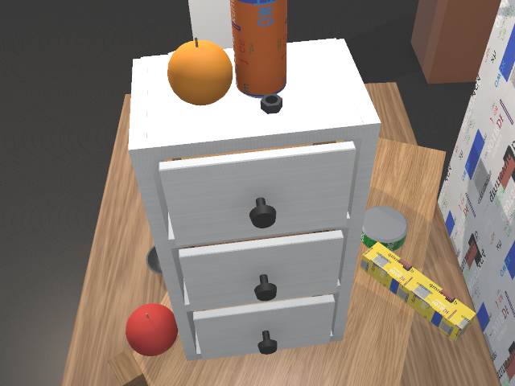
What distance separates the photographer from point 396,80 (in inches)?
111.54

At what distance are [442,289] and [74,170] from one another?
1.960 metres

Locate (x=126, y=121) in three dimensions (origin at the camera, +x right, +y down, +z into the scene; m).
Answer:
(-0.296, -0.161, 1.228)

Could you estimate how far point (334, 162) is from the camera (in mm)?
539

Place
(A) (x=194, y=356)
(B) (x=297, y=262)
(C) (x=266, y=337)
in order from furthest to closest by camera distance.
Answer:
(A) (x=194, y=356) > (C) (x=266, y=337) > (B) (x=297, y=262)

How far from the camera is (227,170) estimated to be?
1.732ft

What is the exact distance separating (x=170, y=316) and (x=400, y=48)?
2.600 m

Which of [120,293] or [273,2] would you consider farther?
[120,293]

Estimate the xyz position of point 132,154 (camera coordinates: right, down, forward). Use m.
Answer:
(-0.118, -0.036, 0.513)

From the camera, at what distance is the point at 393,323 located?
2.821ft

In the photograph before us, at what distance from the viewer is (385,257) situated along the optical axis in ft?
2.953

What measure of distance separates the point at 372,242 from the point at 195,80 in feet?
1.765

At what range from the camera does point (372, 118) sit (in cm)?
52.9

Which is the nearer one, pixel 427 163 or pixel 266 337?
pixel 266 337

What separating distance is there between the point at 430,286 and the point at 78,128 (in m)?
2.172

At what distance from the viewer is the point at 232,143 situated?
52.0 cm

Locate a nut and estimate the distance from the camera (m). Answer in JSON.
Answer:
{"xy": [271, 103], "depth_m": 0.549}

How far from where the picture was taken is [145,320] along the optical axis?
79.6 centimetres

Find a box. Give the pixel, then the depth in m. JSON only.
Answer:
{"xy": [418, 291], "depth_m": 0.854}
